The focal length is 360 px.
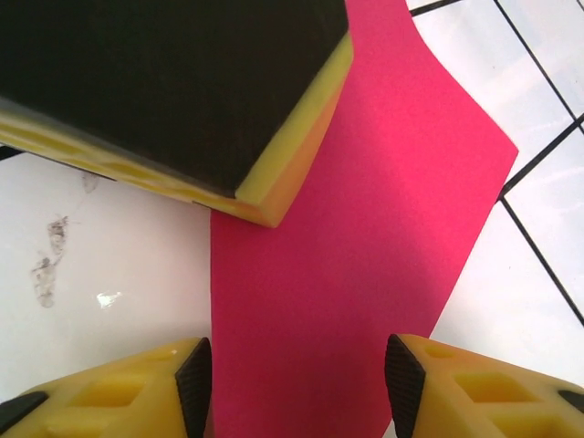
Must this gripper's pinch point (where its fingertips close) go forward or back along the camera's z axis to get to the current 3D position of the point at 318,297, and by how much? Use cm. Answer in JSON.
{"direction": "forward", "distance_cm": 2.6}

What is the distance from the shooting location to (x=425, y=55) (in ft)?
0.564

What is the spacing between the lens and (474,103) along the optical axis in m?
0.177

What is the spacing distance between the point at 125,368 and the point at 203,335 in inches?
1.26

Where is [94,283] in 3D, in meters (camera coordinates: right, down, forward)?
(-0.053, 0.016, 0.097)

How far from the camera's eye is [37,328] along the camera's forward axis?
0.293 feet

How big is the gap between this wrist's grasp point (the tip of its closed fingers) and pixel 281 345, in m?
0.019

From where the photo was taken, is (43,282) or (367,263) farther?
(367,263)

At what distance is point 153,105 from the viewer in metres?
0.035

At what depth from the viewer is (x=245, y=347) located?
107 mm

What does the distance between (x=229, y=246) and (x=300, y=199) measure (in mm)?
31

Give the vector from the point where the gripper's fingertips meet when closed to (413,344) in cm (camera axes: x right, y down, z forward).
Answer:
(2.6, -0.7, -1.2)

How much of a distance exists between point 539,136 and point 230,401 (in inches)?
8.18

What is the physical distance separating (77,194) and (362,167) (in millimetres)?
97

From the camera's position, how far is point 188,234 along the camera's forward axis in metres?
0.110

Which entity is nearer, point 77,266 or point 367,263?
point 77,266

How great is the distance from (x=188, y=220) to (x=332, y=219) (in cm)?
5.0

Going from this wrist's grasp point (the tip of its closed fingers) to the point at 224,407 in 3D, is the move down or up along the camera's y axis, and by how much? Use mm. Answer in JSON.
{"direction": "down", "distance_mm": 17}

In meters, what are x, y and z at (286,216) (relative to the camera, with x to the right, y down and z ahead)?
(-0.002, -0.002, 0.123)

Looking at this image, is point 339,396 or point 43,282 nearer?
point 43,282

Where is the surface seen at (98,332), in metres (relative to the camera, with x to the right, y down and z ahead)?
(-0.051, 0.029, 0.094)

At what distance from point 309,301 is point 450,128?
10.8cm

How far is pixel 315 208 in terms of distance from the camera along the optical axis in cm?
12.8

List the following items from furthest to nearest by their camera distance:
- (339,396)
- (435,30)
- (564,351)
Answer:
(435,30)
(564,351)
(339,396)

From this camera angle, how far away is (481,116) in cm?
17.7

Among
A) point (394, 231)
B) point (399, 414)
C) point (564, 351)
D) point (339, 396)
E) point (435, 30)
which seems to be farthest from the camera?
point (435, 30)

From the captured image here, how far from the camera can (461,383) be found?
0.070 metres
